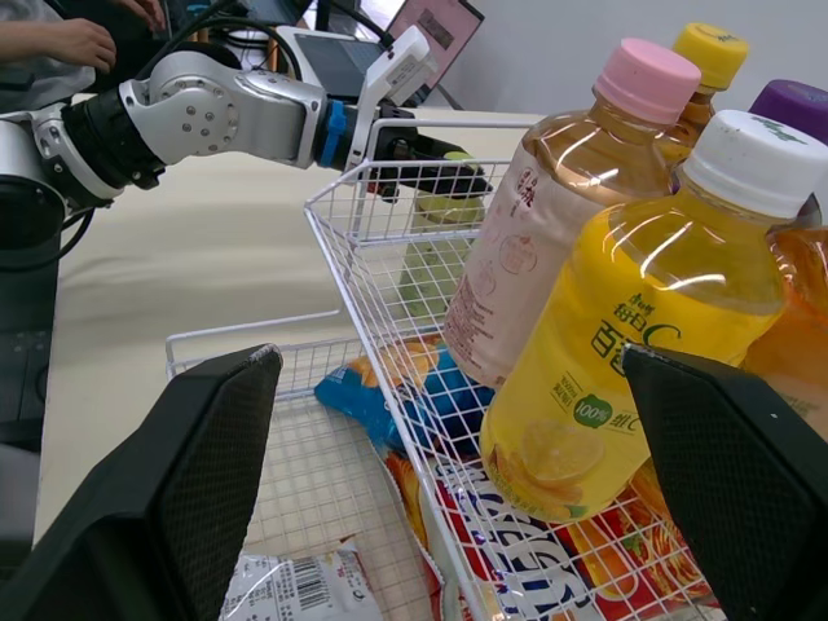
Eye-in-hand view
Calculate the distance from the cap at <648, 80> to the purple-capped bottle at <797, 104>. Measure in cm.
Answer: Close to 6.6 cm.
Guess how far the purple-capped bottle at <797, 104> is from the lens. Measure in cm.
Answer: I'd say 18.8 cm.
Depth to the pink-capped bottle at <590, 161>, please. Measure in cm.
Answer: Its depth is about 19.1 cm.
